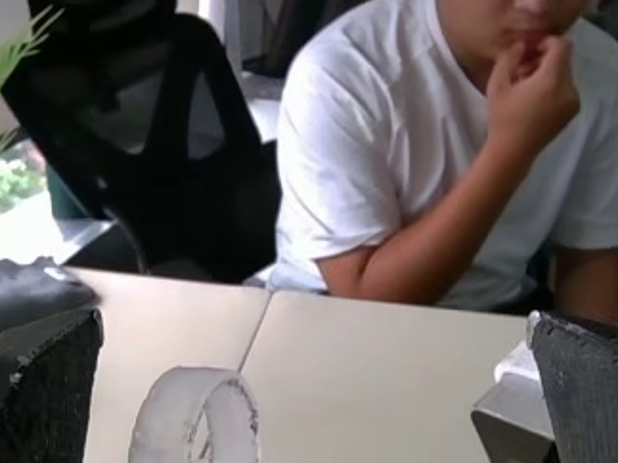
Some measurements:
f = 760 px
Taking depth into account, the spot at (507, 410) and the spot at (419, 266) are 66.5 cm apart.
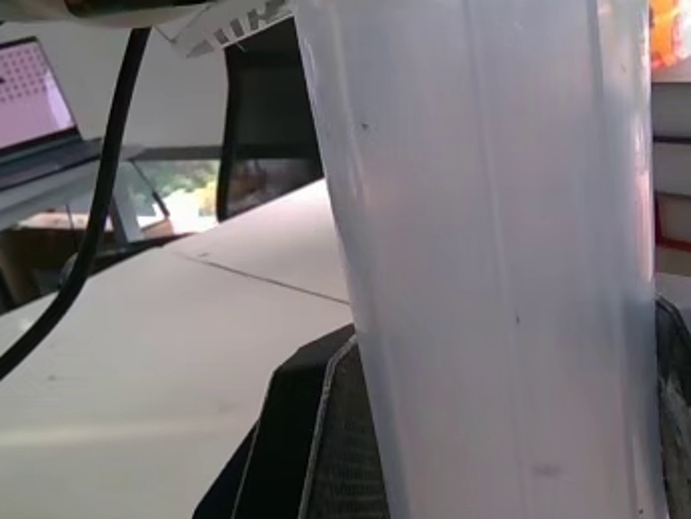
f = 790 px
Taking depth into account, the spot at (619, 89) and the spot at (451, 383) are 3.4 cm apart.
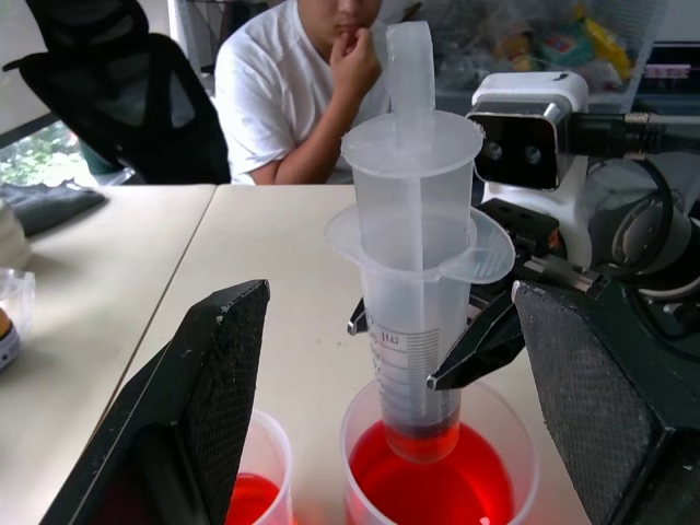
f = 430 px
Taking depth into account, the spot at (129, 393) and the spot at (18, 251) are 51.1 cm apart.
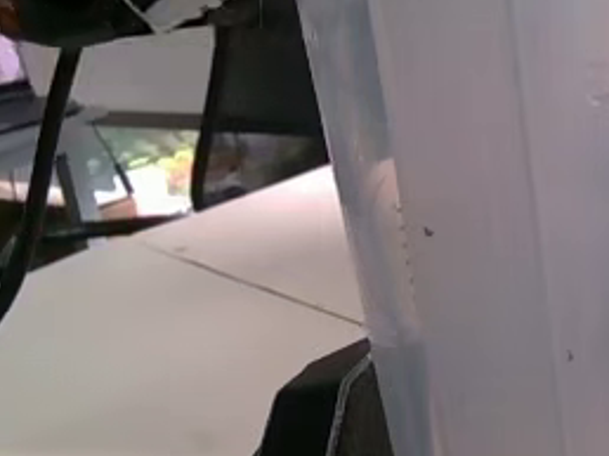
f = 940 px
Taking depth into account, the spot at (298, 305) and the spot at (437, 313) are 44.1 cm apart.
